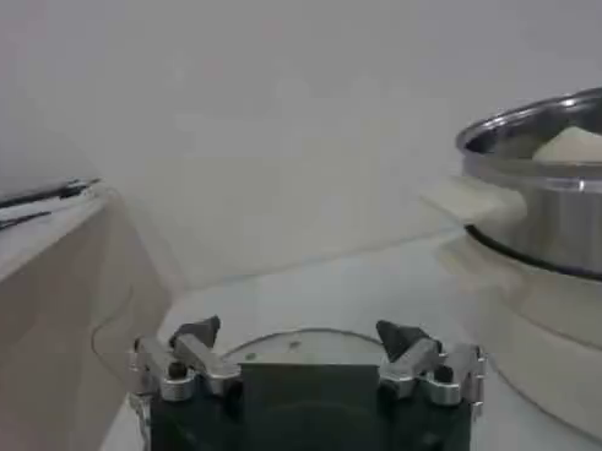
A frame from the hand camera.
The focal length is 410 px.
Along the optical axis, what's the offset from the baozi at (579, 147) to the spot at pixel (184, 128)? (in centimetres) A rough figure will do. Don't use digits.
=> Twenty-five centimetres
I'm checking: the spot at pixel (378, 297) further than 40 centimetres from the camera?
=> Yep
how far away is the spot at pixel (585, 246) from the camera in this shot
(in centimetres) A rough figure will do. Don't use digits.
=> Twenty-six centimetres
